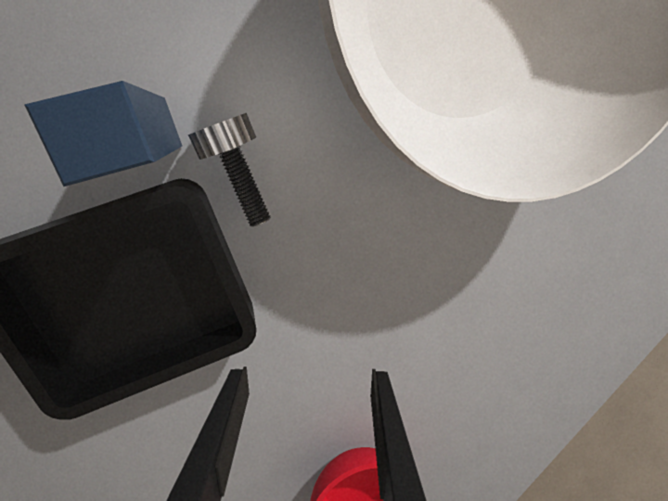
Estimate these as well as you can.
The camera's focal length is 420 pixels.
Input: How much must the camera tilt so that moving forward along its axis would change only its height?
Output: 22 deg.
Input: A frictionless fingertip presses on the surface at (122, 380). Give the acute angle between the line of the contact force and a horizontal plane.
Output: 0 deg.
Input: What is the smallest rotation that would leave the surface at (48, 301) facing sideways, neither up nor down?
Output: 90 deg.
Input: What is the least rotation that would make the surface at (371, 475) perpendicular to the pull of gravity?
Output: 0 deg.
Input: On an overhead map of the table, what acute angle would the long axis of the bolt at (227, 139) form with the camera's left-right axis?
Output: 70 deg.
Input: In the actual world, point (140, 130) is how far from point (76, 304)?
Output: 11 cm.
